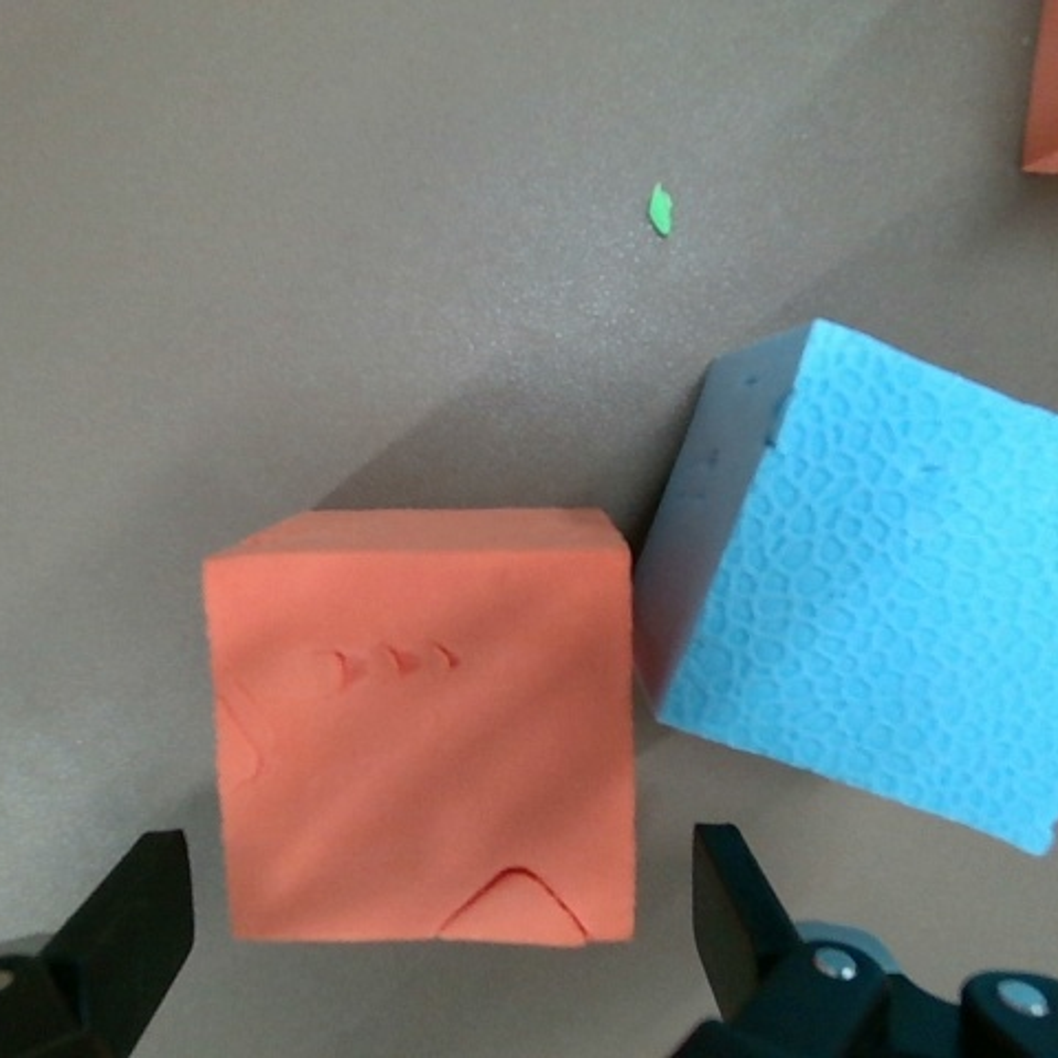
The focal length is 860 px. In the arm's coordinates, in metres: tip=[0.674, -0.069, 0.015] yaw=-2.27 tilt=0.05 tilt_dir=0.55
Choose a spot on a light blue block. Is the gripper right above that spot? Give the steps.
Light blue block: at (907, 571)
Going straight down, the gripper lands at: (443, 842)
Error right in the picture: about 0.070 m
Error up in the picture: about 0.057 m
Picture right, in the arm's axes = (cos(yaw), sin(yaw)) = (cos(-2.27), sin(-2.27)) = (-0.644, -0.765)
Picture up, in the arm's axes = (-sin(yaw), cos(yaw)) = (0.765, -0.644)
Move = error right * picture right + error up * picture up = 0.070 * (-0.644, -0.765) + 0.057 * (0.765, -0.644) = (-0.001, -0.090) m
New position = tip + move = (0.674, -0.069) + (-0.001, -0.090) = (0.673, -0.159) m
Distance to move = sqrt((-0.001)^2 + (-0.090)^2) = 0.090 m
Lined up (within 0.02 m)? 0.090 >= 0.02, so no
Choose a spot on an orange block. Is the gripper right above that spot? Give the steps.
Orange block: at (422, 666)
Going straight down, the gripper lands at: (443, 842)
Error right in the picture: about 0.002 m
Error up in the picture: about 0.045 m
Picture right, in the arm's axes = (cos(yaw), sin(yaw)) = (cos(-2.27), sin(-2.27)) = (-0.644, -0.765)
Picture up, in the arm's axes = (-sin(yaw), cos(yaw)) = (0.765, -0.644)
Move = error right * picture right + error up * picture up = 0.002 * (-0.644, -0.765) + 0.045 * (0.765, -0.644) = (0.033, -0.031) m
New position = tip + move = (0.674, -0.069) + (0.033, -0.031) = (0.707, -0.100) m
Distance to move = sqrt(0.033^2 + (-0.031)^2) = 0.045 m
Lined up (within 0.02 m)? 0.045 >= 0.02, so no
